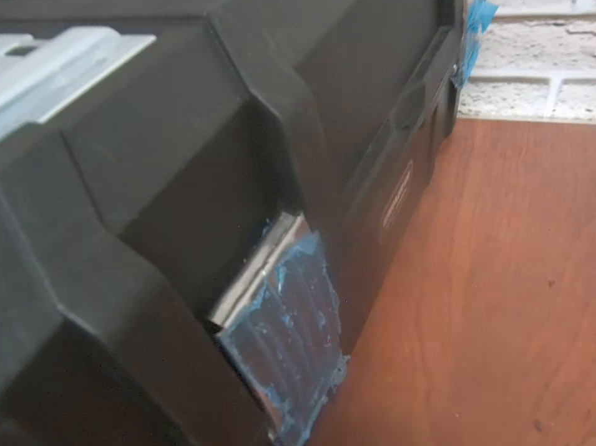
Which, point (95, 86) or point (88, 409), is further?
point (95, 86)

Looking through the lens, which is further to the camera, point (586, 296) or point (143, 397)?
point (586, 296)

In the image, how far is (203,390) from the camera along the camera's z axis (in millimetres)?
93

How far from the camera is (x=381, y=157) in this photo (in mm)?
180

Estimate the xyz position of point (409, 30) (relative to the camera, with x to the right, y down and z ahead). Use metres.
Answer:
(0.054, -0.085, 0.214)

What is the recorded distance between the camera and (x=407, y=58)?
0.216 meters

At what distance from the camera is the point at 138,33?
125 millimetres

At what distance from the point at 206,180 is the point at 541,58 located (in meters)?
0.395

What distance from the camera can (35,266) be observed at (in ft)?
0.246

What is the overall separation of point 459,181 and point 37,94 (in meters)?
0.298

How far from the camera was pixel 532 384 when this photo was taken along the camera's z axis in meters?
0.210

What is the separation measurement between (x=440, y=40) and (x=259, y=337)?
20.5 centimetres

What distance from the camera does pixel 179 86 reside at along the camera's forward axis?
0.107m

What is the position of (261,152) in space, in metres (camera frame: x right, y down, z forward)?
(-0.010, -0.017, 0.120)

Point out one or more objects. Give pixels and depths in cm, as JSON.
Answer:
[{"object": "black toolbox", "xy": [112, 195], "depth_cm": 8.8}]

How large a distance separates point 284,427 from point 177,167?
7.9 centimetres

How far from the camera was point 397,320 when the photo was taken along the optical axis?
0.831 ft

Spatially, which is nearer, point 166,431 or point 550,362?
point 166,431
